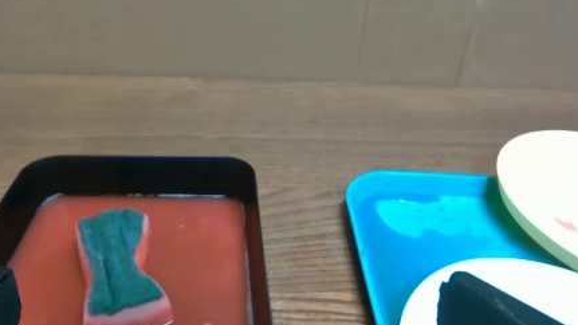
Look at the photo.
how far the tray at 431,218 from gripper fingers
Measure in centimetres.
Answer: From the end effector fingertips to the tray at 431,218 it is 31.8 cm.
What is the Euclidean distance from the gripper fingertips to the sponge at 126,305? Measure in centimetres.
Answer: The sponge at 126,305 lies roughly 17.9 cm from the fingertips.
